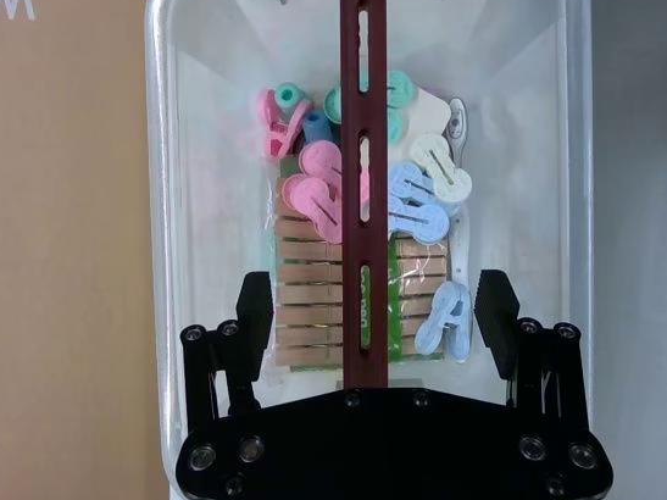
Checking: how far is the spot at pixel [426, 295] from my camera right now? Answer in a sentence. From where the picture was taken, the spot at pixel [426, 295] is about 35 cm away.
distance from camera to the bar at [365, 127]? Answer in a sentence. The camera sees the bar at [365, 127] at a depth of 19 cm.
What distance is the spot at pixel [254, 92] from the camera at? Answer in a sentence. The camera is separated from the spot at pixel [254, 92] by 32 cm.
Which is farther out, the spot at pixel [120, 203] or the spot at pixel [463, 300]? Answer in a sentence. Of the spot at pixel [120, 203] and the spot at pixel [463, 300], the more distant from the viewpoint is the spot at pixel [120, 203].
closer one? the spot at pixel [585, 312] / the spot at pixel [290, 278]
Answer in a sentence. Weighing the spot at pixel [585, 312] against the spot at pixel [290, 278] for camera distance, the nearer is the spot at pixel [585, 312].
